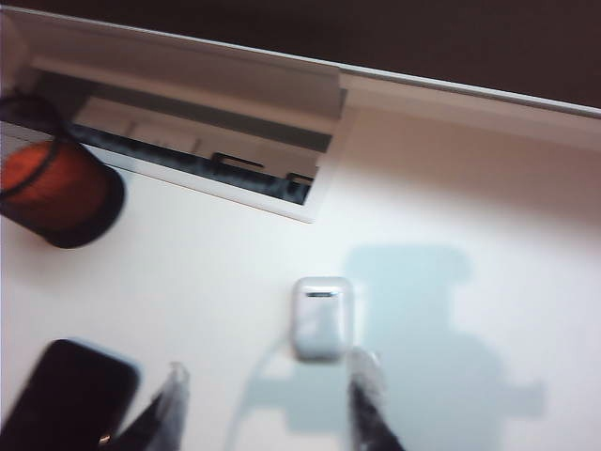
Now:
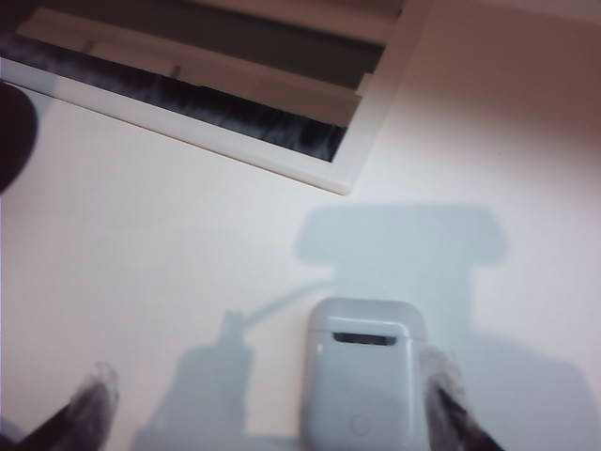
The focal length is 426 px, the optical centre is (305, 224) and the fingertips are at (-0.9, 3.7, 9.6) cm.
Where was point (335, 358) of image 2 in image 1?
[306, 305]
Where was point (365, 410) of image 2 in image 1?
[320, 328]
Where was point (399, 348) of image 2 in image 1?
[337, 298]
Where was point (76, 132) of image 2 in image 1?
[149, 193]
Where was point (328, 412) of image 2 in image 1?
[302, 330]
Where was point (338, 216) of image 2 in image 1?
[308, 235]
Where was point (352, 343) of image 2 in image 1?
[315, 297]
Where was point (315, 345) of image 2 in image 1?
[296, 299]
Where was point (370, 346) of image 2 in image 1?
[323, 298]
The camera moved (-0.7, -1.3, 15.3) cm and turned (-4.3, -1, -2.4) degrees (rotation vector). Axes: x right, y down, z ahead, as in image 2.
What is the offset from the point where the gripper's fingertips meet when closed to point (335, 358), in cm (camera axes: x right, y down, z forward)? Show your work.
Same point in image 1: (306, 305)
Lens distortion: small
Corrected for the turn = (306, 305) rotated by (4.3, 1, 2.4) degrees = (311, 272)
Shift in y = 272 - 358 = -86 px
Pixels from centre = 272 - 224 = 48 px
Depth = (focal length * move down - pixels from centre * move ahead) / shift = (426 * (-1.3) - 48 * 15.3) / (-86) = (-553.8 - 734.4) / (-86) = -1288.2 / (-86) = 15.0 cm
Right of the camera = (x - centre x) * depth / focal length = (335 - 305) * 15.0 / 426 = 1.1 cm
Down from the camera = (y - centre y) * depth / focal length = (358 - 224) * 15.0 / 426 = 4.7 cm
Offset = (right, down, depth) - fingertips = (1.1, 4.7, 15.0) - (-0.9, 3.7, 9.6) = (2.0, 1.0, 5.4) cm
Would the fingertips close on that exact spot? no
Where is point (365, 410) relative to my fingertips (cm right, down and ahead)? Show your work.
Same point in image 1: (320, 328)
Lens distortion: small
Corrected for the turn = (320, 328) rotated by (4.3, 1, 2.4) degrees = (324, 295)
Shift in y = 295 - 410 = -115 px
Pixels from centre = 295 - 224 = 71 px
Depth = (focal length * move down - pixels from centre * move ahead) / shift = (426 * (-1.3) - 71 * 15.3) / (-115) = (-553.8 - 1086.3) / (-115) = -1640.1 / (-115) = 14.3 cm
Right of the camera = (x - centre x) * depth / focal length = (365 - 305) * 14.3 / 426 = 2.0 cm
Down from the camera = (y - centre y) * depth / focal length = (410 - 224) * 14.3 / 426 = 6.2 cm
Offset = (right, down, depth) - fingertips = (2.0, 6.2, 14.3) - (-0.9, 3.7, 9.6) = (2.9, 2.5, 4.7) cm
Would the fingertips close on that exact spot? no
